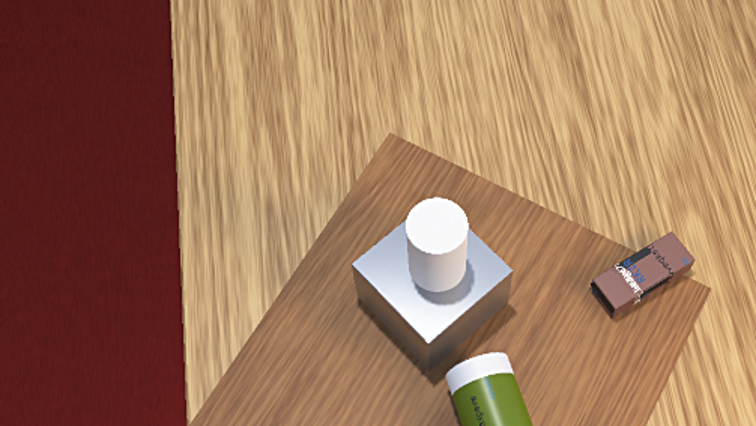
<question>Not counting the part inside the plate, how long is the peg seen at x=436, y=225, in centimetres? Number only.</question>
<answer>6</answer>
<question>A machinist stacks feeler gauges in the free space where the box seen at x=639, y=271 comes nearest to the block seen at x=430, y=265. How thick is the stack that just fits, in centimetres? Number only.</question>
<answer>6</answer>
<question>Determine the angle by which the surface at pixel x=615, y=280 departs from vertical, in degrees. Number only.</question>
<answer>90</answer>
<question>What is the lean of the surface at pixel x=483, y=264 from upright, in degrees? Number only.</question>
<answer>90</answer>
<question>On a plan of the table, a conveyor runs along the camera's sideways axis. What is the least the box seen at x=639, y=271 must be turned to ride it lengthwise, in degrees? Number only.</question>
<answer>31</answer>
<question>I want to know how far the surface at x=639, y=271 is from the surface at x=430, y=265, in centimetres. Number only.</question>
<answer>18</answer>
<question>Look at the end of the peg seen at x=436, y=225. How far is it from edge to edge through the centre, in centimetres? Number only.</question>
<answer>4</answer>
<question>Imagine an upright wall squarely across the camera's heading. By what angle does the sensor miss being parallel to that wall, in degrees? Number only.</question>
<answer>62</answer>
